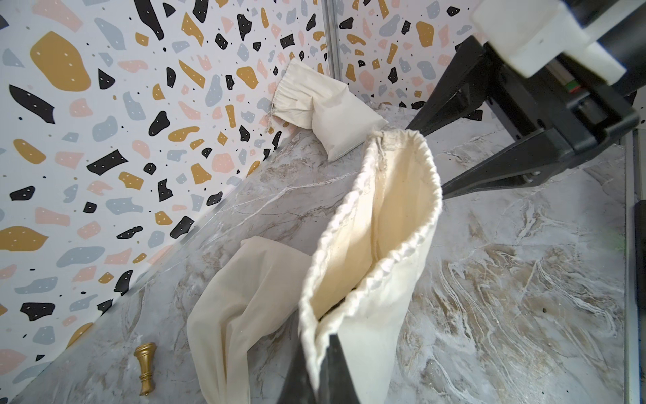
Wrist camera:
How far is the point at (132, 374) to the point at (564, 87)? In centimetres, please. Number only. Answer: 59.8
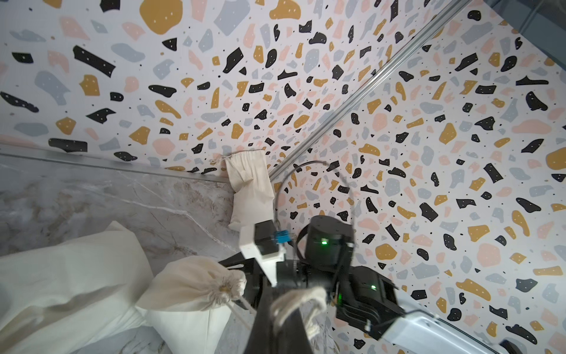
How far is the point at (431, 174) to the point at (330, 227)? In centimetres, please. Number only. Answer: 57.1
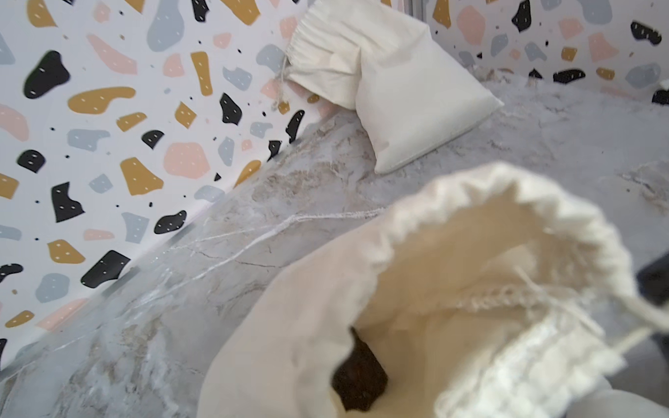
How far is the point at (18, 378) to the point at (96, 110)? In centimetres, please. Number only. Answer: 29.4
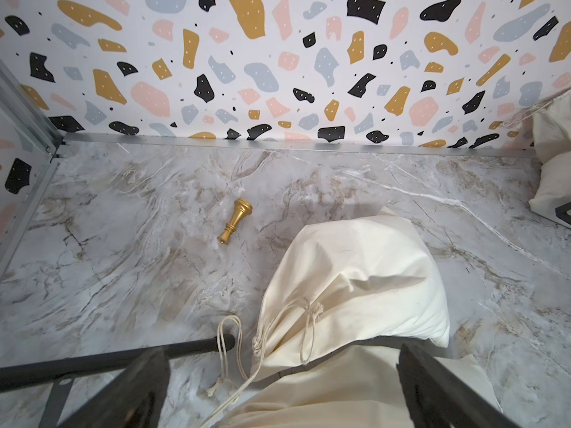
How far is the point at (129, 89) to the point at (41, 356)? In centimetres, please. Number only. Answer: 35.5
